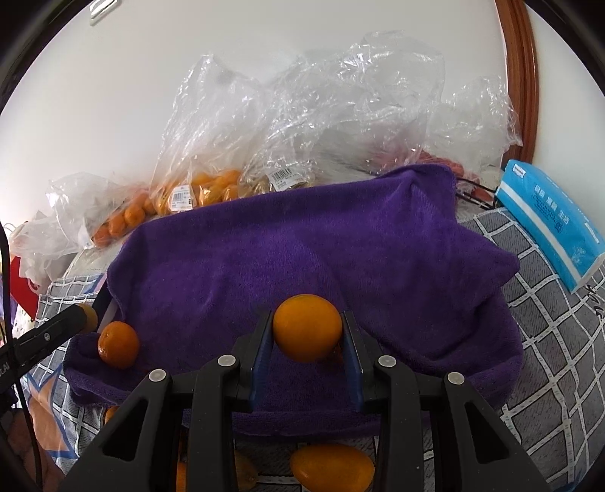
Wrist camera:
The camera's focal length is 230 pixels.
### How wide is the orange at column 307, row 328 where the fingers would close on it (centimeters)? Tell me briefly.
I'd estimate 3.2 centimeters.

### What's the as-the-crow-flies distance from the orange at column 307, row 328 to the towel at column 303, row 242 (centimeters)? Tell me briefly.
I'd say 12.4 centimeters.

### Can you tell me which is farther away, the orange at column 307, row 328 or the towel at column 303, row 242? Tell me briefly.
I think the towel.

